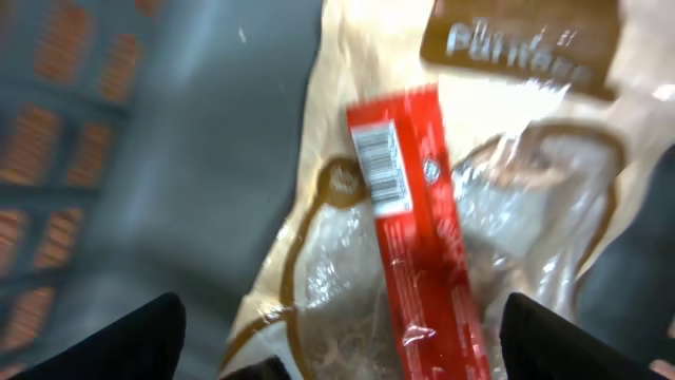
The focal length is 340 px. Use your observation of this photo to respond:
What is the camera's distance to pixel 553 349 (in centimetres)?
6.8

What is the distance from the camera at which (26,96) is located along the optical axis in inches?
4.32

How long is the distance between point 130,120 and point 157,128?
0.036 ft

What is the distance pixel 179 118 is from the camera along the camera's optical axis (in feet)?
0.50

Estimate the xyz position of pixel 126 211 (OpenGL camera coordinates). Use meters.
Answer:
(-0.098, -0.009, -0.156)

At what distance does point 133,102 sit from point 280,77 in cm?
6.5

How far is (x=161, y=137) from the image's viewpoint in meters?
0.15

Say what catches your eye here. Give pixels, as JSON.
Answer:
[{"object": "red packet", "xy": [417, 211]}]

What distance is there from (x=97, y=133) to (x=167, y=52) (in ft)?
0.15

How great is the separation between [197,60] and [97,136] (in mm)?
52

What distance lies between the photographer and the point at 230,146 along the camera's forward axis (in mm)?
152

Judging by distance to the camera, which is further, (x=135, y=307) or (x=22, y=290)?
(x=135, y=307)

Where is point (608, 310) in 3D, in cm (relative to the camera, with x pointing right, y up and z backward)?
(11.4, -5.1, -14.4)

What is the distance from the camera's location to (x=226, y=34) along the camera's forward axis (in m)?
0.15

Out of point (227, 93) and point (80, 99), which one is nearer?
point (80, 99)

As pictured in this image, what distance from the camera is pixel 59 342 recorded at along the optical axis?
158mm

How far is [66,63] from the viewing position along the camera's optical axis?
11.7 centimetres
